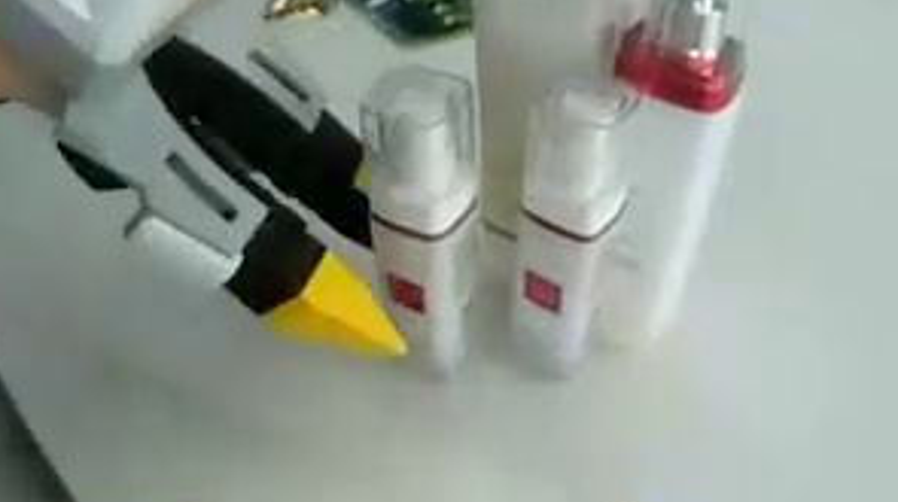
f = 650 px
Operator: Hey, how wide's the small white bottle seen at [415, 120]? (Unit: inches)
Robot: 1.3 in, roughly.
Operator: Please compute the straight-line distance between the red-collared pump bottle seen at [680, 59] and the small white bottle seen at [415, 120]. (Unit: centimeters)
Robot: Estimated: 7.8 cm.
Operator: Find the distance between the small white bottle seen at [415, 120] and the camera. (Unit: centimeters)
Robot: The small white bottle seen at [415, 120] sits about 17.1 cm away.
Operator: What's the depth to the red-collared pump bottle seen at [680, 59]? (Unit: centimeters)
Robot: I'd estimate 16.8 cm.
